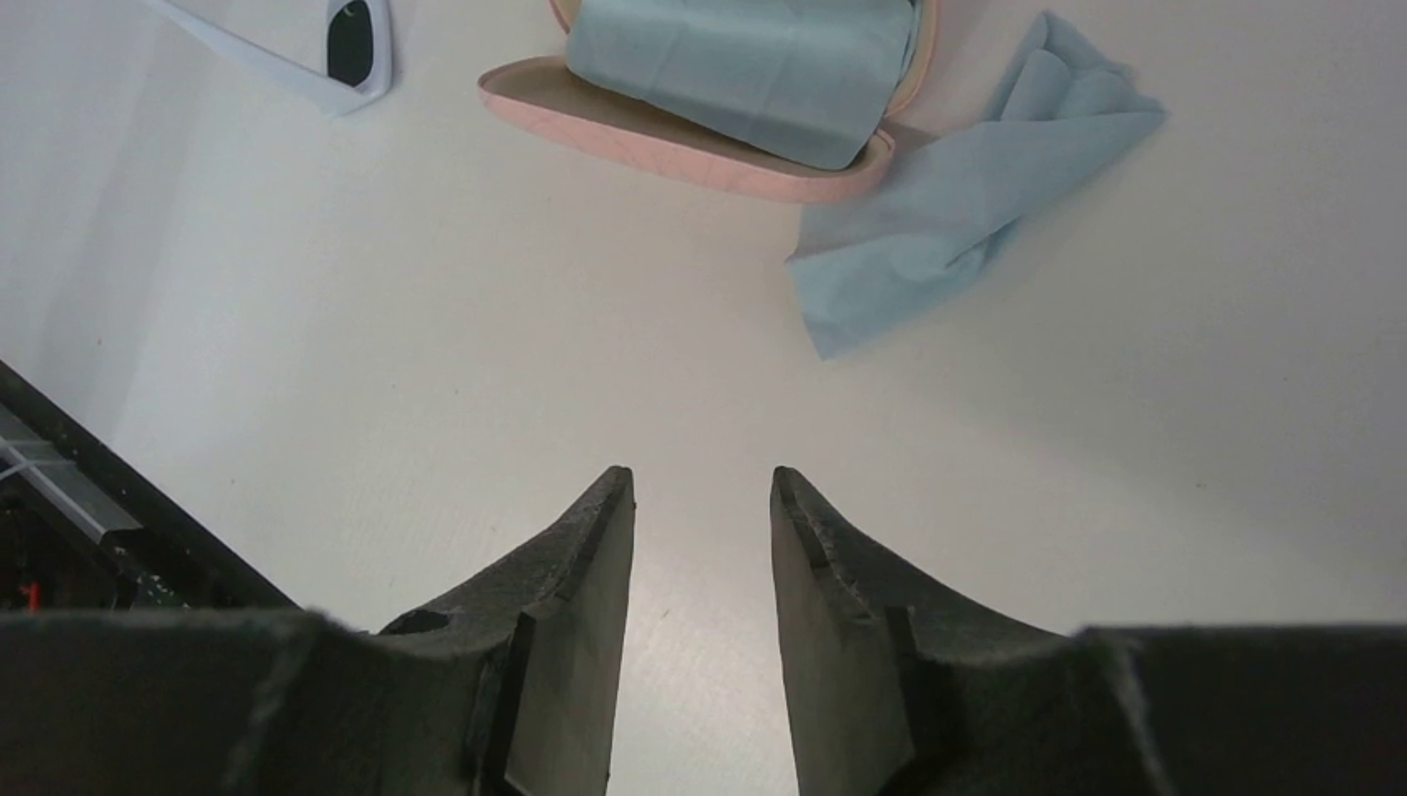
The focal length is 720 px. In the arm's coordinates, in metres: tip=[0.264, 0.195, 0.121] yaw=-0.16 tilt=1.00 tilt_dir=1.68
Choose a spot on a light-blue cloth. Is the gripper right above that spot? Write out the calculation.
Light-blue cloth: at (896, 247)
Where the gripper would land: (827, 462)
Gap right in the image ≈ 0.028 m
Gap up in the image ≈ 0.070 m
Image right, in the arm's axes = (cos(yaw), sin(yaw)) = (cos(-0.16), sin(-0.16)) = (0.987, -0.159)
Image up, in the arm's axes = (-sin(yaw), cos(yaw)) = (0.159, 0.987)
Move = gap right × image right + gap up × image up = 0.028 × (0.987, -0.159) + 0.070 × (0.159, 0.987) = (0.039, 0.065) m
Target = tip + move = (0.264, 0.195) + (0.039, 0.065) = (0.303, 0.260) m
Length of the move = √(0.039² + 0.065²) = 0.076 m
Lined up (within 0.02 m)? 0.076 ≥ 0.02, so no
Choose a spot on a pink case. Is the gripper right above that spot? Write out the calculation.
Pink case: at (578, 115)
Where the gripper would land: (827, 462)
Gap right in the image ≈ -0.075 m
Gap up in the image ≈ 0.121 m
Image right, in the arm's axes = (cos(yaw), sin(yaw)) = (cos(-0.16), sin(-0.16)) = (0.987, -0.159)
Image up, in the arm's axes = (-sin(yaw), cos(yaw)) = (0.159, 0.987)
Move = gap right × image right + gap up × image up = -0.075 × (0.987, -0.159) + 0.121 × (0.159, 0.987) = (-0.055, 0.131) m
Target = tip + move = (0.264, 0.195) + (-0.055, 0.131) = (0.209, 0.326) m
Length of the move = √((-0.055)² + 0.131²) = 0.142 m
Lined up (within 0.02 m)? 0.142 ≥ 0.02, so no
